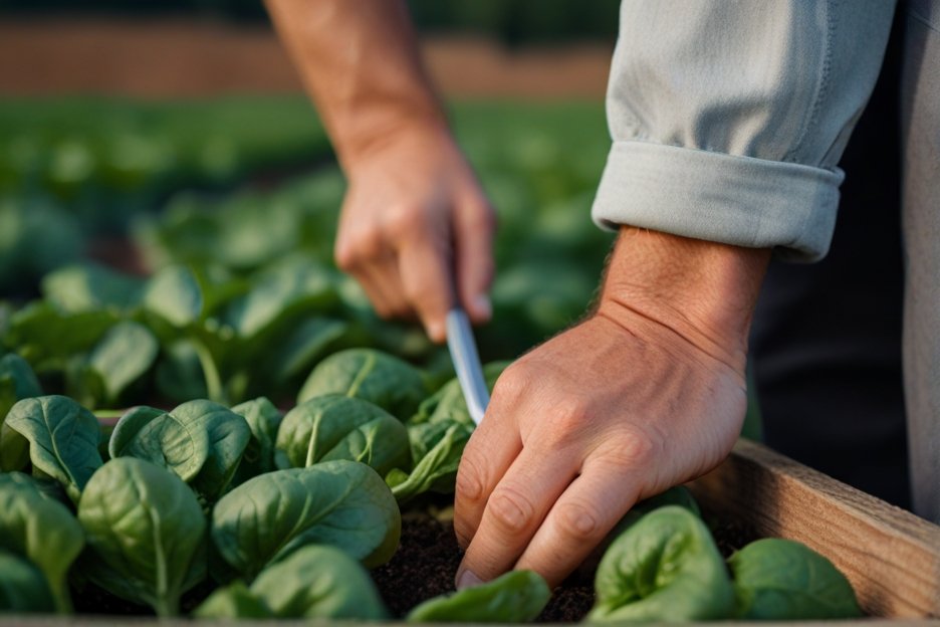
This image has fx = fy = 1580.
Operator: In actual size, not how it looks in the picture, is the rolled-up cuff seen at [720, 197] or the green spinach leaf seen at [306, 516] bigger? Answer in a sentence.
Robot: When the rolled-up cuff seen at [720, 197] is compared to the green spinach leaf seen at [306, 516], the one with the greater longest dimension is the rolled-up cuff.
